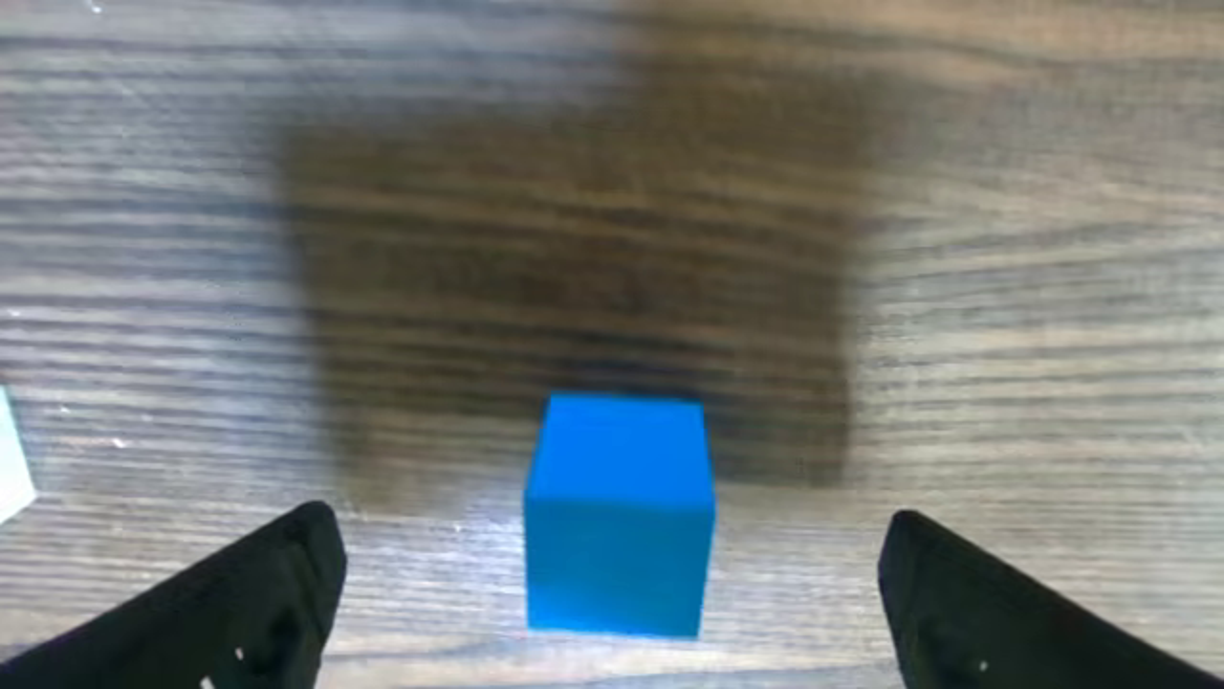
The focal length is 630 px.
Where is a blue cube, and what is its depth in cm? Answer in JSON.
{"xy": [620, 511], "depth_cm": 8.4}
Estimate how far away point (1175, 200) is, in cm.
8.9
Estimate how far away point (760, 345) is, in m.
0.100
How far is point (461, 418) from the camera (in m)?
0.109
